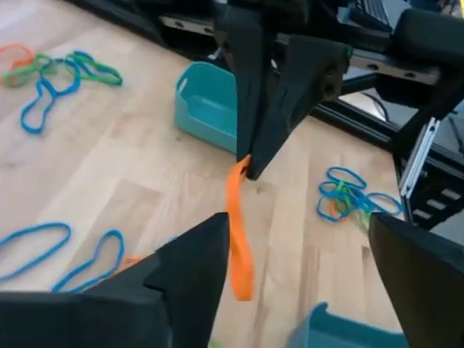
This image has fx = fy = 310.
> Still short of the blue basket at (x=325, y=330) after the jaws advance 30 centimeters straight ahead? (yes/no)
no
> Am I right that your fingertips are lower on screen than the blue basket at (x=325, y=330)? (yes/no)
no
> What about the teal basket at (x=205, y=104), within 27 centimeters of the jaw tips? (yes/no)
no
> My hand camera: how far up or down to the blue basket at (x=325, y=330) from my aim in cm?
down: 21.5 centimeters
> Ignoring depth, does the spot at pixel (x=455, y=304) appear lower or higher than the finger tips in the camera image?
lower
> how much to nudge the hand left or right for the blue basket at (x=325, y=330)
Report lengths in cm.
right: 4.8 centimeters
